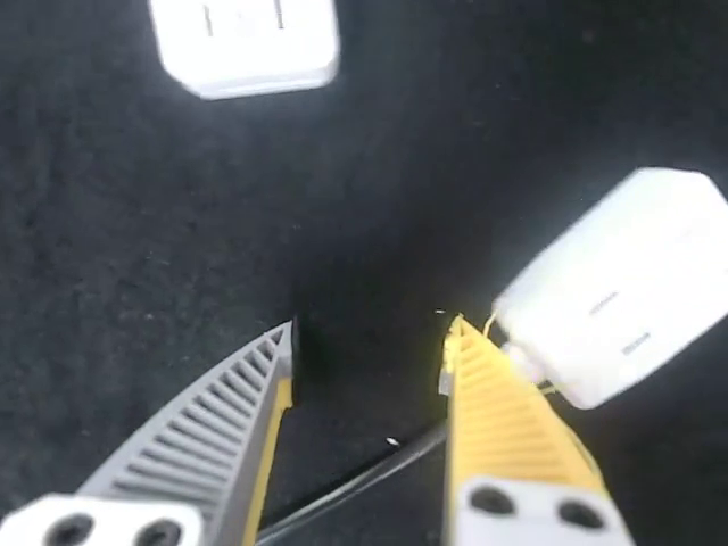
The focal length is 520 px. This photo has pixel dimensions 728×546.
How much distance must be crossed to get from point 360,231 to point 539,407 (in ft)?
0.177

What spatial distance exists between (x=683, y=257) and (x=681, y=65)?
5.3cm

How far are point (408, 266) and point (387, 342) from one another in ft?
0.065

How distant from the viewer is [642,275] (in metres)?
0.104

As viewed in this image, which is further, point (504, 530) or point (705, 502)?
point (705, 502)

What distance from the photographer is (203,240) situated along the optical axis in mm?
118

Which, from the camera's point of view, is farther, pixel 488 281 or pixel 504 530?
pixel 488 281

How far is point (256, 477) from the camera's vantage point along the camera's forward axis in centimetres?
9.3

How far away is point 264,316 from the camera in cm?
12.3

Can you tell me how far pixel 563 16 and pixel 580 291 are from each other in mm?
63

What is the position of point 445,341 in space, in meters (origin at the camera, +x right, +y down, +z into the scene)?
(0.021, 0.017, 0.116)

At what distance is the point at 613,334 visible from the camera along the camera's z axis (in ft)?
0.349

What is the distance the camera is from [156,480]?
0.262 ft

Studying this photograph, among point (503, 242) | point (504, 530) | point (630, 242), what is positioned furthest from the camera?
point (503, 242)

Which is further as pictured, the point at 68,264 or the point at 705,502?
the point at 705,502

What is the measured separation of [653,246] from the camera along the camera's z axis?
0.338 ft

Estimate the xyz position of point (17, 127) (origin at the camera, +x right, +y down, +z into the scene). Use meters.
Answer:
(-0.071, -0.029, 0.111)

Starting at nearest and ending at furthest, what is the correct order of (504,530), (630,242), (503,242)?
(504,530), (630,242), (503,242)

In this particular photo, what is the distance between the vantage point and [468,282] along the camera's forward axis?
0.126 m

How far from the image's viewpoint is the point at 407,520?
0.138 m

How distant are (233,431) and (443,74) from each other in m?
0.087

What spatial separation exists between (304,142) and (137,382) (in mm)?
69

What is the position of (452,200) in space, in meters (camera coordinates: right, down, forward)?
(0.024, -0.015, 0.122)
